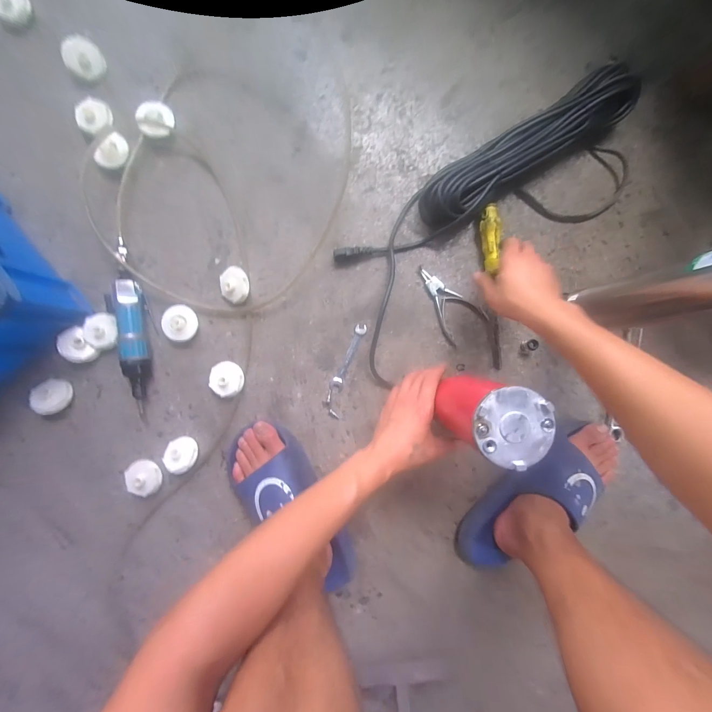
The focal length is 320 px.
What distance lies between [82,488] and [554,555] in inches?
27.39

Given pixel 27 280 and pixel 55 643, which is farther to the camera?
pixel 55 643

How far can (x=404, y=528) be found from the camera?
1.740 feet

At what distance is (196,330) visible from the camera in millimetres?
520

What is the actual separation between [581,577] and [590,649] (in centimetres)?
9.0

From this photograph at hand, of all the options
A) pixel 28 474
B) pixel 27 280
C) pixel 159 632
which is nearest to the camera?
pixel 159 632

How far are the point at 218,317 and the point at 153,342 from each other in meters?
0.112

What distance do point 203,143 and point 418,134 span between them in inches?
14.24

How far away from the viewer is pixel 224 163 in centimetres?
52.9

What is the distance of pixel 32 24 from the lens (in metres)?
0.537

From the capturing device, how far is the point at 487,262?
0.520m

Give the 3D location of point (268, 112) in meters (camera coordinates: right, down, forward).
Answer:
(-0.146, -0.409, 0.535)

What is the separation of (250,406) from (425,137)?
53.8cm

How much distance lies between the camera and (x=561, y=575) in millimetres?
353

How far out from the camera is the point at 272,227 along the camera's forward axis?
0.531 meters

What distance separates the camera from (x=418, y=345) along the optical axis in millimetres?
535

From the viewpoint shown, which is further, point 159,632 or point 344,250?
point 344,250

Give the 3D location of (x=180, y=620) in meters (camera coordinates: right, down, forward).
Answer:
(-0.129, 0.195, 0.234)

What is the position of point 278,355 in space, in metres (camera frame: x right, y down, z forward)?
(-0.128, 0.000, 0.528)

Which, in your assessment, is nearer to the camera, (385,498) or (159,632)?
(159,632)

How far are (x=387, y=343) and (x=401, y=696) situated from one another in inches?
21.58

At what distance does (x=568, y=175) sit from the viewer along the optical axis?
542 mm

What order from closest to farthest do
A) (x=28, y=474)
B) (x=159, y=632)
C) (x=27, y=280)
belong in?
1. (x=159, y=632)
2. (x=27, y=280)
3. (x=28, y=474)
